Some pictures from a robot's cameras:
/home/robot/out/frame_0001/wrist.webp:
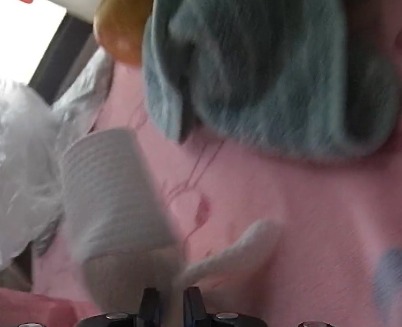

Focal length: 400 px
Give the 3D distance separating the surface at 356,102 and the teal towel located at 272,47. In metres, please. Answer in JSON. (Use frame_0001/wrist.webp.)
{"result_m": 0.044}
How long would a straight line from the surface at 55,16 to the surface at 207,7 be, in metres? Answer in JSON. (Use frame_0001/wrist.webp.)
{"result_m": 0.456}
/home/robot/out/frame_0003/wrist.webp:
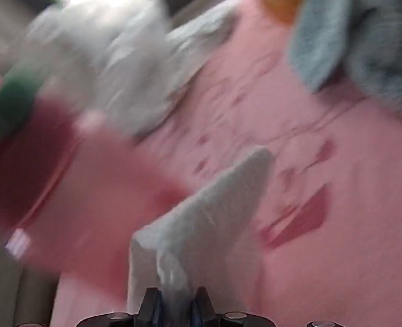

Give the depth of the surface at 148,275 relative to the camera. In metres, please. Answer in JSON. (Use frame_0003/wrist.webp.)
{"result_m": 0.119}
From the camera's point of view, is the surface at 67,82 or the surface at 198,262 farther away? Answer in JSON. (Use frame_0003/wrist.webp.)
{"result": "surface at 67,82"}
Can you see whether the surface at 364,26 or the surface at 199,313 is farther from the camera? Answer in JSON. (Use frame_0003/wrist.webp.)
{"result": "surface at 364,26"}
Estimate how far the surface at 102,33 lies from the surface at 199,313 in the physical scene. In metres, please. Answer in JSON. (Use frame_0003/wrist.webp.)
{"result_m": 0.304}
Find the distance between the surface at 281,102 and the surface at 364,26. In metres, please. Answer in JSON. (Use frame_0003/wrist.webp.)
{"result_m": 0.081}
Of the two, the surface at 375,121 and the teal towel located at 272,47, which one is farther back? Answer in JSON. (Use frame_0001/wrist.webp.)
{"result": "teal towel located at 272,47"}
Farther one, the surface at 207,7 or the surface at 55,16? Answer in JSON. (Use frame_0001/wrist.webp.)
{"result": "surface at 55,16"}
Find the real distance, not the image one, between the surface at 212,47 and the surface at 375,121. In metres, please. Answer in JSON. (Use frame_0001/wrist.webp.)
{"result_m": 0.079}
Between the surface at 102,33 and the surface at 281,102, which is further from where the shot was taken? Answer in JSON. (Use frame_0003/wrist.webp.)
{"result": "surface at 102,33"}
